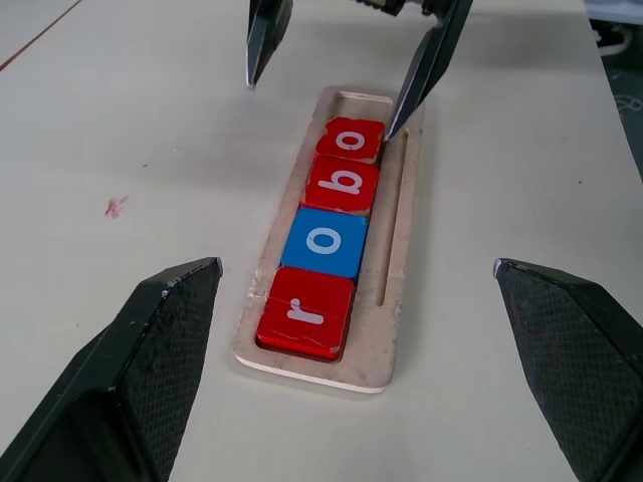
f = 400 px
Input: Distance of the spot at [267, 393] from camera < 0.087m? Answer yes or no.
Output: No.
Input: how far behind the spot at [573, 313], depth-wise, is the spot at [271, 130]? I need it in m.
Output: Approx. 0.149m.
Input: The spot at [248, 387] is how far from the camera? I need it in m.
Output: Approx. 0.141m.
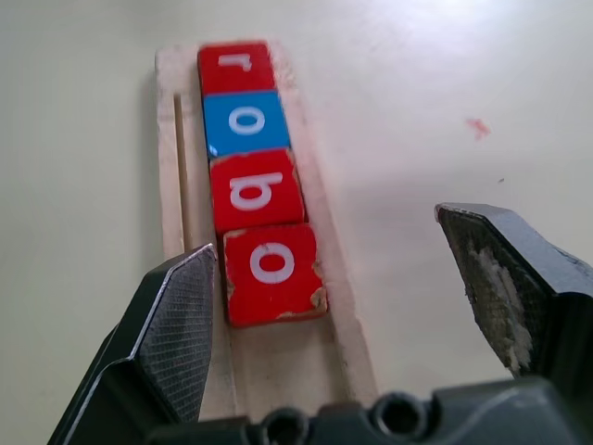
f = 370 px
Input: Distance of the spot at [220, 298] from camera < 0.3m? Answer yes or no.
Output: Yes.
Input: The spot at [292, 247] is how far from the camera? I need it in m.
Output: Approx. 0.125m.
